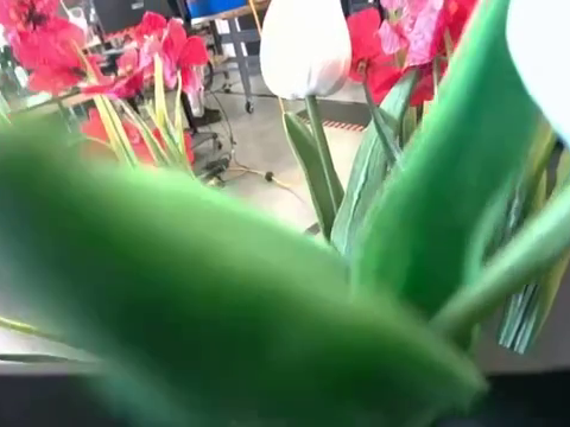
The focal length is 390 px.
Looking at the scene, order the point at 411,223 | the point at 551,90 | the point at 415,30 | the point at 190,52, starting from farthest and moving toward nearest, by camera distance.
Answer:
1. the point at 190,52
2. the point at 415,30
3. the point at 411,223
4. the point at 551,90

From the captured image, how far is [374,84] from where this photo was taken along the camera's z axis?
138mm

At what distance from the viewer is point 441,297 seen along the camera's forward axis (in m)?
0.072

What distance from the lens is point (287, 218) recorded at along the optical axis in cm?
221.2

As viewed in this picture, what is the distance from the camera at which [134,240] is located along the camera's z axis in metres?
0.054

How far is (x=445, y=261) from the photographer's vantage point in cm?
7.1

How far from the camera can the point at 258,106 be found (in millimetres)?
4209

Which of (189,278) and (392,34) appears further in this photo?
(392,34)

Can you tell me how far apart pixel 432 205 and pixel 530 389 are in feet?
0.105

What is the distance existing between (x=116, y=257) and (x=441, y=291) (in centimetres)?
5.6

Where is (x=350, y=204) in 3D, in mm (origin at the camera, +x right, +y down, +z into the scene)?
(24, -3, 146)

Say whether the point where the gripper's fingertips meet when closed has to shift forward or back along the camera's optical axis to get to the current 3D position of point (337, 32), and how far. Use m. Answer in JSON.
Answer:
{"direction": "forward", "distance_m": 0.029}

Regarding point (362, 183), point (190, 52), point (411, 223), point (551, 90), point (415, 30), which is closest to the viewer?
point (551, 90)

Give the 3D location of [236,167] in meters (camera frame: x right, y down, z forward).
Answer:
(-0.376, -0.352, 2.963)

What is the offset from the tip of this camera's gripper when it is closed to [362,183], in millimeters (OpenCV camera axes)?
(25, -31, 32)

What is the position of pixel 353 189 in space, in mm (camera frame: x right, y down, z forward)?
(25, -9, 145)

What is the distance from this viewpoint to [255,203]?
243.3cm

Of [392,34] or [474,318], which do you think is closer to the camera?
[474,318]

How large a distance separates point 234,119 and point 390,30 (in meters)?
4.012

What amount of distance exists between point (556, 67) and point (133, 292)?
6.2 cm

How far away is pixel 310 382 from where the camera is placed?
0.198 feet

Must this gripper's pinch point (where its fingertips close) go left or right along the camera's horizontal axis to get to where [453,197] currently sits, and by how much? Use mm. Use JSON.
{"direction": "right", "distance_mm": 26}

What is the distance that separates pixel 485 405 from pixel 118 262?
0.053 m

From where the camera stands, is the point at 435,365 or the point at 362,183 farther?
the point at 362,183

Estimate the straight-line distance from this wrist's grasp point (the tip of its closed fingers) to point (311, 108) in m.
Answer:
0.075

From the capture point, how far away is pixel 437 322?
69mm

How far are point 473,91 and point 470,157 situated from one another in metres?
0.010
